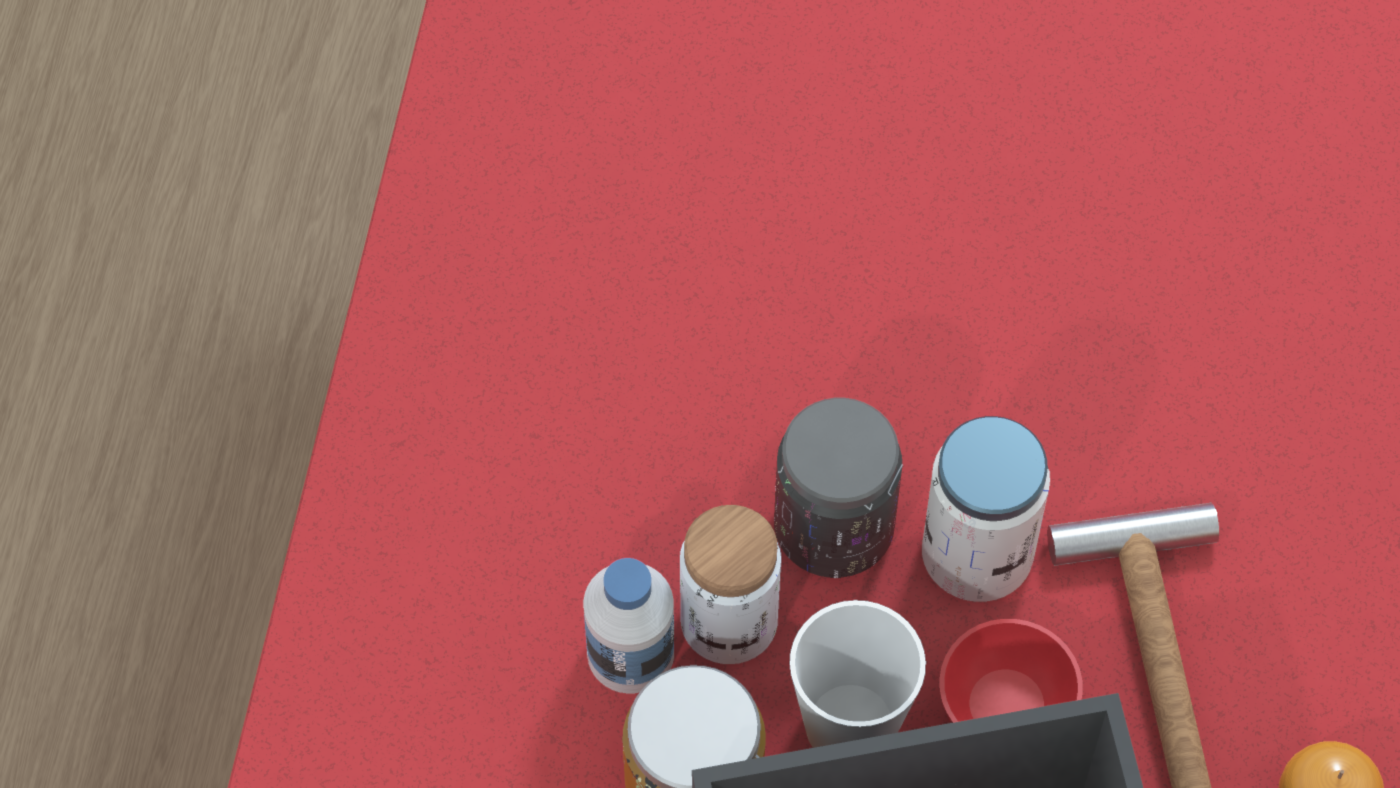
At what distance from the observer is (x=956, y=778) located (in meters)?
2.092

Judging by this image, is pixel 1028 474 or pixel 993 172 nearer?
pixel 1028 474

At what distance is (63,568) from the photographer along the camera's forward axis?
3089 millimetres

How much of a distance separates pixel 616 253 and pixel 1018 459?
0.370m

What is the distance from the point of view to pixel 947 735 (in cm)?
202.7

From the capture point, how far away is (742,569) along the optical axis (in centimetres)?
212.7

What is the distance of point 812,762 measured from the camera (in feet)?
6.626

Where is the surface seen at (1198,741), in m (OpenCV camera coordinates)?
(0.320, 0.223, 2.184)

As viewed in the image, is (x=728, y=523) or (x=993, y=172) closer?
(x=728, y=523)

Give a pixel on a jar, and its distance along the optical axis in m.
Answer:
(689, 727), 2.106 m

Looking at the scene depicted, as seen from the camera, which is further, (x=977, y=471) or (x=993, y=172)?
(x=993, y=172)

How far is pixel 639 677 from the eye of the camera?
86.54 inches

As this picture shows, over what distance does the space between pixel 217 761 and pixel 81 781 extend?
120mm

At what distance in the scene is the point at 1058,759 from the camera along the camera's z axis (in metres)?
2.097

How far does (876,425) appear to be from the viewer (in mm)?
2175

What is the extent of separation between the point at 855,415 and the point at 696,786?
29.2cm

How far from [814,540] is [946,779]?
0.651ft

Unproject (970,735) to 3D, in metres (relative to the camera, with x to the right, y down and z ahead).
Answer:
(0.161, 0.203, 2.028)
